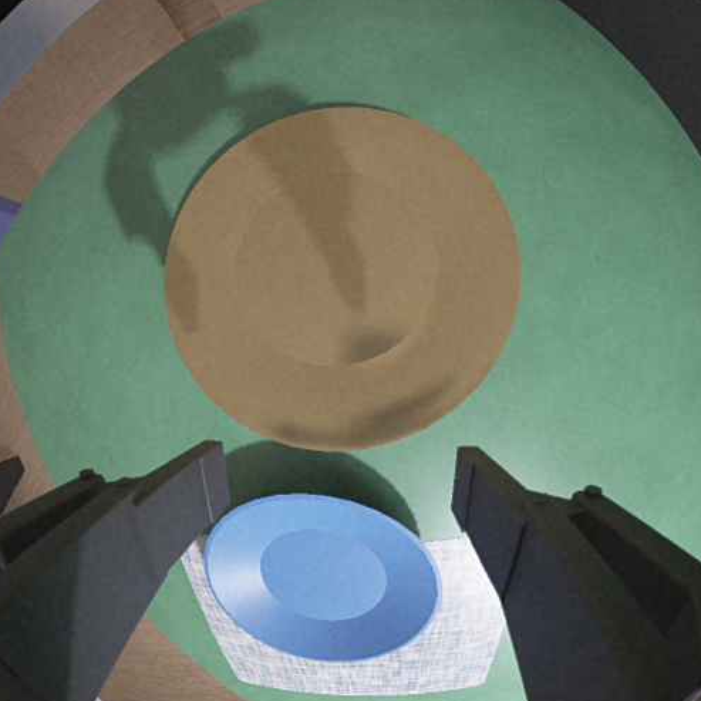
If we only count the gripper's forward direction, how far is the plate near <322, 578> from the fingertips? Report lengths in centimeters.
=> 6.5 centimeters
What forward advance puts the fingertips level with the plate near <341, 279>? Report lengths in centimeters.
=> 7.0 centimeters
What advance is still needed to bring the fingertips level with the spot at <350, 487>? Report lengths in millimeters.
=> 71 millimeters
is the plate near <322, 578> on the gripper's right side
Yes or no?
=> no
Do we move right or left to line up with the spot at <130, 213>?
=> left
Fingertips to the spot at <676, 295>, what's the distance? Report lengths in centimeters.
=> 27.5 centimeters
